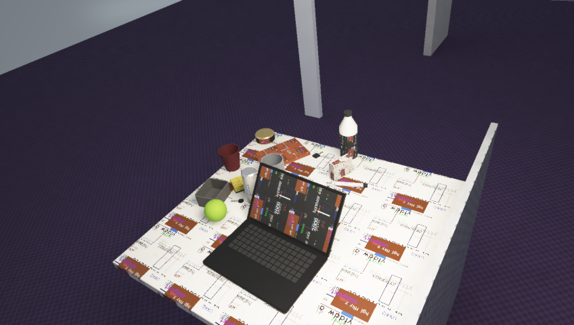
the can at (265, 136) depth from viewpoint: 1.68 m
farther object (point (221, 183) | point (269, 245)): point (221, 183)
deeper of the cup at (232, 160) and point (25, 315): point (25, 315)
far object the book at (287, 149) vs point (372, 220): the book at (287, 149)
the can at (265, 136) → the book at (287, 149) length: 0.13 m
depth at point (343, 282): 1.09 m
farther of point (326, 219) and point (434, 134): point (434, 134)
